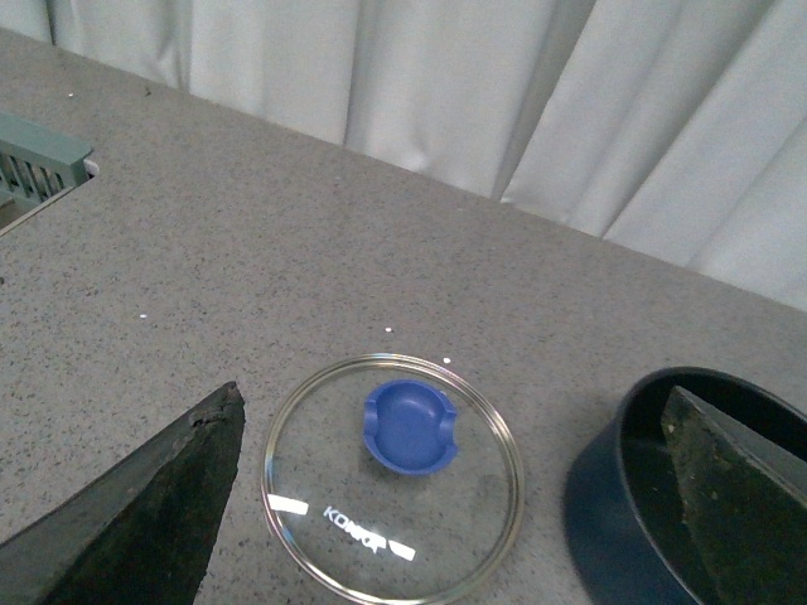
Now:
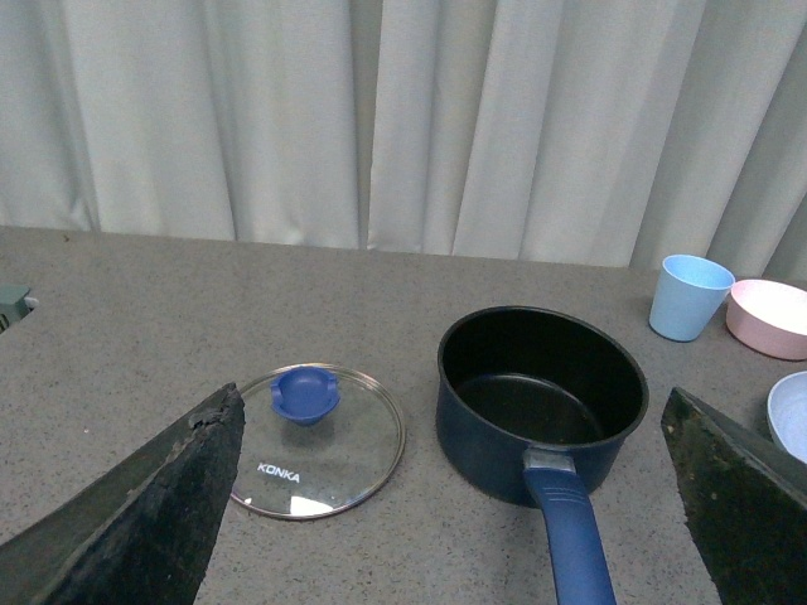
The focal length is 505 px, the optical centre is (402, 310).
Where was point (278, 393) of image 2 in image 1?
[373, 416]
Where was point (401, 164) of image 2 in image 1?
[590, 107]
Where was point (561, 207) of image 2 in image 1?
[777, 220]
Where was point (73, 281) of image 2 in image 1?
[144, 152]
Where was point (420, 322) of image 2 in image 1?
[555, 326]
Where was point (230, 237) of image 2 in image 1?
[337, 140]
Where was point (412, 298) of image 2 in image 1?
[549, 288]
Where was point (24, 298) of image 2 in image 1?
[84, 159]
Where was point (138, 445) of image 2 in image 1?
[175, 417]
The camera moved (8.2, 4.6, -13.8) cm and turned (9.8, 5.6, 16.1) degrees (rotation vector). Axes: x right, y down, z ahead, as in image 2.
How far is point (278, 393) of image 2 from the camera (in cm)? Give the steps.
In image 1: (373, 416)
Lens distortion: small
Corrected for the turn = (373, 416) rotated by (-9.8, -5.6, -16.1) degrees = (366, 522)
Parallax in y = 522 - 393 = 129 px
Pixels from centre = 522 - 310 = 212 px
Depth = (focal length · move down - pixels from centre · move ahead) / parallax = (505 · 4.6 - 212 · (-13.8)) / 129 = (2323 - (-2925.6)) / 129 = 5248.6 / 129 = 40.7 cm
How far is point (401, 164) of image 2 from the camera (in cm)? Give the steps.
In image 1: (590, 107)
Lens distortion: small
Corrected for the turn = (590, 107) rotated by (-9.8, -5.6, -16.1) degrees = (481, 171)
Parallax in x = 481 - 401 = 80 px
Pixels from centre = 481 - 402 = 79 px
Depth = (focal length · move right - pixels from centre · move ahead) / parallax = (505 · 8.2 - 79 · (-13.8)) / 80 = (4141 - (-1090.2)) / 80 = 5231.2 / 80 = 65.4 cm
